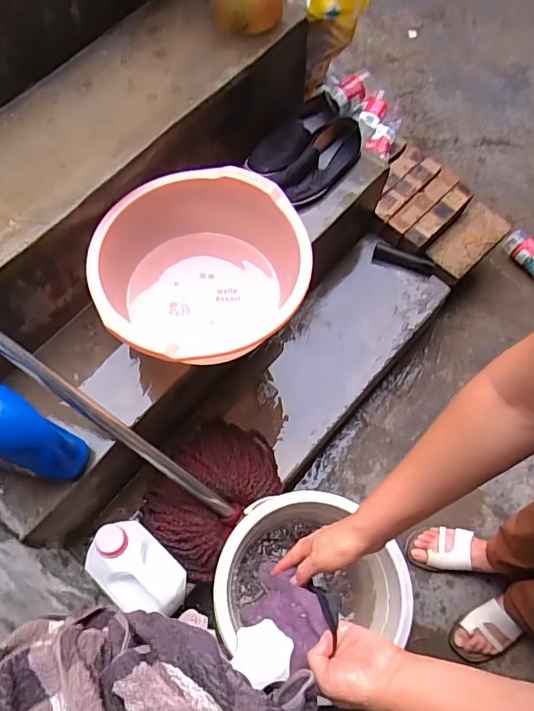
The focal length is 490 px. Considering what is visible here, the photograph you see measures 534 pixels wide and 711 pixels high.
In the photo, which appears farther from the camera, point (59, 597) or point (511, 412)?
point (59, 597)

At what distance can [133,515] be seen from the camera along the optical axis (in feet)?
3.048

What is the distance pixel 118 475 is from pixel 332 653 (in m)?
0.552

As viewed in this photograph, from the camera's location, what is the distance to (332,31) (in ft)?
3.623

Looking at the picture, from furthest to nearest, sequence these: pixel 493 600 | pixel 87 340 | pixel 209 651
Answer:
pixel 493 600
pixel 87 340
pixel 209 651

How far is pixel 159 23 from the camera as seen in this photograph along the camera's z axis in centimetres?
95.1

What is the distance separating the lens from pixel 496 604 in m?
0.986

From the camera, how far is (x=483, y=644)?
0.969 m

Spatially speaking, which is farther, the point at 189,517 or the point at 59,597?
the point at 189,517

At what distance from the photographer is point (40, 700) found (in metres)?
0.341

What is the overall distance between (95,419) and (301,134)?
0.705 meters

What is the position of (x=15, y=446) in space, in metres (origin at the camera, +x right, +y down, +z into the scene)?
(-0.355, 0.130, 0.664)

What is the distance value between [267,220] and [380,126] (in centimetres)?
57.9

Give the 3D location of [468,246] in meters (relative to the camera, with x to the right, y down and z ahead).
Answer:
(0.508, -0.271, 1.294)

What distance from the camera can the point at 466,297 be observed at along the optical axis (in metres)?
1.427

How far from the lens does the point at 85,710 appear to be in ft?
1.078

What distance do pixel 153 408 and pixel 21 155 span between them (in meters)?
0.462

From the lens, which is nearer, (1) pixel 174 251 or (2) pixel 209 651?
(2) pixel 209 651

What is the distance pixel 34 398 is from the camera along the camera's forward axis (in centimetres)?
81.3

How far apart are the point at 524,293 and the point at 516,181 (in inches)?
15.56

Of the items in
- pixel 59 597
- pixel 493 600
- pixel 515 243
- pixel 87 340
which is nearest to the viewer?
pixel 59 597

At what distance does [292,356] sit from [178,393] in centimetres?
31.2

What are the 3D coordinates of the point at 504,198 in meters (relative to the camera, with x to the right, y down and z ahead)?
(0.727, -0.473, 1.586)
